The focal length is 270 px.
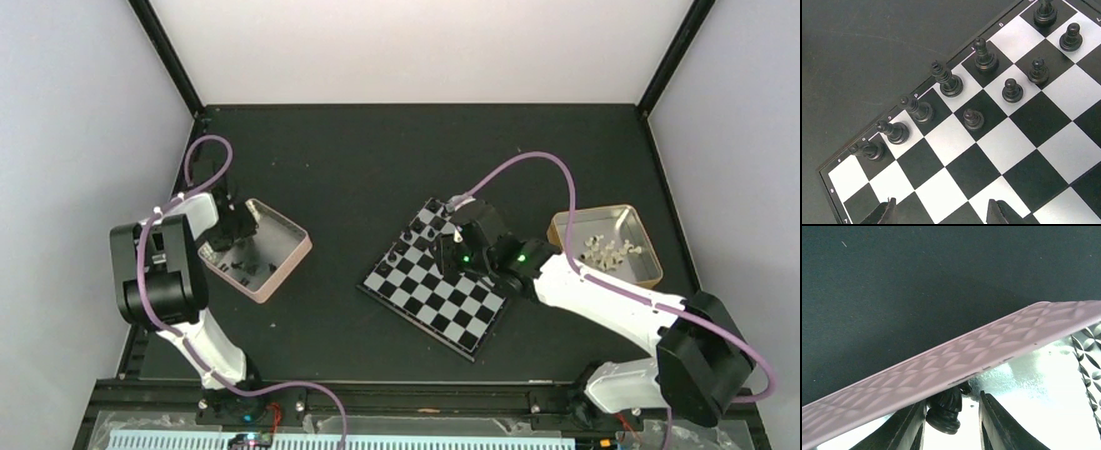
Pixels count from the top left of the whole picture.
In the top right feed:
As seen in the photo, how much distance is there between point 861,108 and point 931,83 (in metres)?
0.09

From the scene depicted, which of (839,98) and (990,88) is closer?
(990,88)

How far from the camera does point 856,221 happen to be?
0.715ft

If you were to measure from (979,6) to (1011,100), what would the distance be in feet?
0.37

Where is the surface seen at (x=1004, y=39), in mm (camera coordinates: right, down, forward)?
(44, -60, 228)

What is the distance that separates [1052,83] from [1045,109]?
0.069 ft

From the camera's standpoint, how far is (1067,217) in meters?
0.18

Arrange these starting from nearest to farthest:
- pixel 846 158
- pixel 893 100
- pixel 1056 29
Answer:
pixel 1056 29
pixel 846 158
pixel 893 100

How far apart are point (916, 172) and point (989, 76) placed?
0.10 meters

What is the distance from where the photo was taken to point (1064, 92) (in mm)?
201

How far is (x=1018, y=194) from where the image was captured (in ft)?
0.62

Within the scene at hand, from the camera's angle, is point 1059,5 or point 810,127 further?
point 810,127

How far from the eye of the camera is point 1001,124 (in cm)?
20.7

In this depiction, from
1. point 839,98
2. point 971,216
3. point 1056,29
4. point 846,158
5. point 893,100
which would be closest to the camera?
point 971,216

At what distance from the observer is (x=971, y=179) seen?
0.20m

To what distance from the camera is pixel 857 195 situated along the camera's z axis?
8.85 inches

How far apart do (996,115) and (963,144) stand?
34 millimetres

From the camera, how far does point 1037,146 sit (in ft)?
0.64

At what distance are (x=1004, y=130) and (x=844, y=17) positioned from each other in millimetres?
240

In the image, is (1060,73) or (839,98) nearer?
(1060,73)

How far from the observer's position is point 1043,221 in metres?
0.18

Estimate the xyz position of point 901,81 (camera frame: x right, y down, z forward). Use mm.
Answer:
(-50, -30, 265)

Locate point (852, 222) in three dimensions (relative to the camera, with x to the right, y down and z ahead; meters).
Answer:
(-0.084, 0.095, 0.219)
